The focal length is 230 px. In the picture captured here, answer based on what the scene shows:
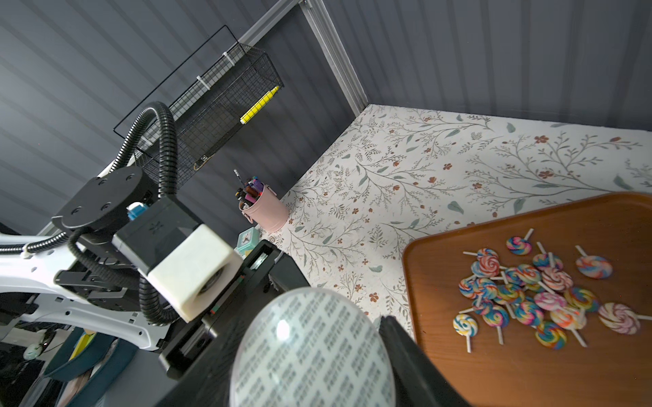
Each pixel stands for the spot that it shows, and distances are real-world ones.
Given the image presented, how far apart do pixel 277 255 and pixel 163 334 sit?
0.411 m

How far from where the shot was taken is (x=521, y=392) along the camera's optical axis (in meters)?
0.248

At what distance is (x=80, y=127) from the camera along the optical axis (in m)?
0.520

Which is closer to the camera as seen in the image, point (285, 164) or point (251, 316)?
point (251, 316)

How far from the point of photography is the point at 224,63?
58.9 cm

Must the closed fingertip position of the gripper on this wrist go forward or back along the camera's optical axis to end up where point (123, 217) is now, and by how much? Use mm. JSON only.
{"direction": "forward", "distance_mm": 58}

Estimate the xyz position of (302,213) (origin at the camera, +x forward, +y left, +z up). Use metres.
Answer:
(0.656, 0.038, -0.035)

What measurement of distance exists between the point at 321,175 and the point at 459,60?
1.371 ft

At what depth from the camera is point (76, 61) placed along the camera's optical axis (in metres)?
0.482

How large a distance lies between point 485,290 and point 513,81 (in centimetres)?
35.5

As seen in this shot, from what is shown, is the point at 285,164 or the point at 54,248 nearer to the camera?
the point at 54,248

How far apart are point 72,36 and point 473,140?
2.770 ft

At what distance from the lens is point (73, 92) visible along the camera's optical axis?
49.6cm

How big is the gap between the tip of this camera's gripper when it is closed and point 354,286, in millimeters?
361

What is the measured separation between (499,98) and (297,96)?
52.1 cm

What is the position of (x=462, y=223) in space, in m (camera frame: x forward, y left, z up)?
(0.386, -0.249, -0.037)

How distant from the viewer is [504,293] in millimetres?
289

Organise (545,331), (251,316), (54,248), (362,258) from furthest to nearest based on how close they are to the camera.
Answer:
1. (362,258)
2. (545,331)
3. (54,248)
4. (251,316)

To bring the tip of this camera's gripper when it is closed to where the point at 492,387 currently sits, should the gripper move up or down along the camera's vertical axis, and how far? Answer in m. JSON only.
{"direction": "down", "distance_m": 0.151}

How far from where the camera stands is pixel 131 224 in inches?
4.03

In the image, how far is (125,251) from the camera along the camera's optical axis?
9.8cm

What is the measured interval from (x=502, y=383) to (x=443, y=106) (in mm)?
532

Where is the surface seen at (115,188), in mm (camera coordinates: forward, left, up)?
(161, 142, 8)

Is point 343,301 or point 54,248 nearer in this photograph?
point 343,301

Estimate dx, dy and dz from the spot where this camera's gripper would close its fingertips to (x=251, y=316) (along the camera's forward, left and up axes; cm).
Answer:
(6.9, 4.7, -2.8)

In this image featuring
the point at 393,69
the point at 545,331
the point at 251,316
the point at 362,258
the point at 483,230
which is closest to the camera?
the point at 251,316

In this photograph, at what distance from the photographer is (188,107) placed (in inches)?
23.14
